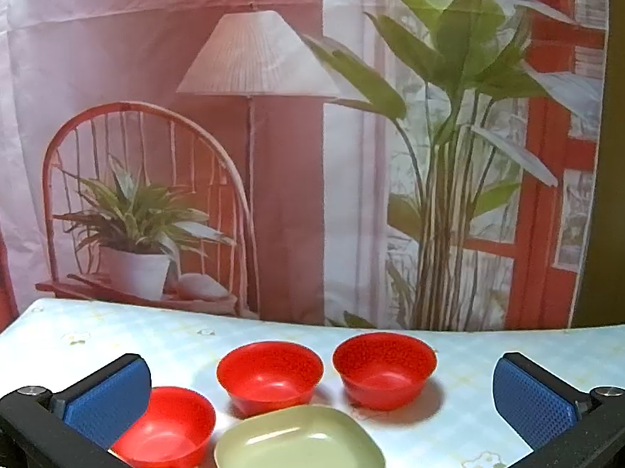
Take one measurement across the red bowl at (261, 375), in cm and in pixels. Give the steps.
True size ≈ 11.7 cm
Edge pixels: (221, 386), (322, 363)
Size in pixels = √((322 - 221)² + (386 - 363)²) = 104 px
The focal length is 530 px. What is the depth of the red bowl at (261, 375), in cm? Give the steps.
Depth = focal length · true size / size in pixels = 530 · 11.7 / 104 = 59.6 cm
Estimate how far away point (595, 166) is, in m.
0.681
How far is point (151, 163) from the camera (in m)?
0.821
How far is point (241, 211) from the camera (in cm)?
82.0
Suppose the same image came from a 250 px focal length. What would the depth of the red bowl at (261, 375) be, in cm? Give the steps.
Depth = focal length · true size / size in pixels = 250 · 11.7 / 104 = 28.1 cm
